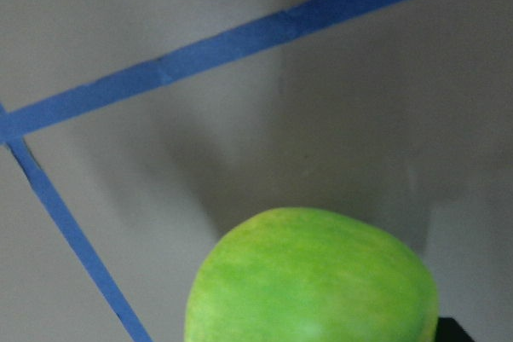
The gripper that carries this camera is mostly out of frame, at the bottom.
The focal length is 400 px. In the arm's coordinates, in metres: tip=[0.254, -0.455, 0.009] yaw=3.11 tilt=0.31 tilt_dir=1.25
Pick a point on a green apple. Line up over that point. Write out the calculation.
Green apple: at (309, 298)
Where the gripper would land: (306, 294)
Offset right in the image ≈ 0.002 m
Offset up in the image ≈ 0.038 m
Image right, in the arm's axes = (cos(yaw), sin(yaw)) = (cos(3.11), sin(3.11)) = (-1.000, 0.032)
Image up, in the arm's axes = (-sin(yaw), cos(yaw)) = (-0.032, -1.000)
Move = offset right × image right + offset up × image up = 0.002 × (-1.000, 0.032) + 0.038 × (-0.032, -1.000) = (-0.003, -0.038) m
Target = tip + move = (0.254, -0.455) + (-0.003, -0.038) = (0.251, -0.493) m
Distance to move = √((-0.003)² + (-0.038)²) = 0.038 m
Lined up before the move (within 0.02 m)? 0.038 ≥ 0.02, so no
